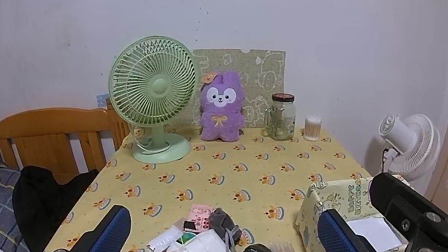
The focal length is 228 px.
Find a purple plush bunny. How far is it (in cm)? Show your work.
Pixel: (221, 108)
Edges: (221, 73), (222, 140)
Apparent size = √((222 - 221)² + (140 - 73)²) = 67 px
Real size ≈ 22.1 cm
Distance from the camera = focal length × real size / apparent size = 228 × 22.1 / 67 = 75.2 cm
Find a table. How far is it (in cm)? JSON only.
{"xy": [257, 176], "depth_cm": 53.0}
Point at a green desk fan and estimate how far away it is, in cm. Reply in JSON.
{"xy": [152, 95], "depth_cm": 47.9}
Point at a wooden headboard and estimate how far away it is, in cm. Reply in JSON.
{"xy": [51, 135], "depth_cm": 76.9}
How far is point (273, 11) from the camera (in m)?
0.67
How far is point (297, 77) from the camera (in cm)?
76.2
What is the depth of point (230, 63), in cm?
73.8
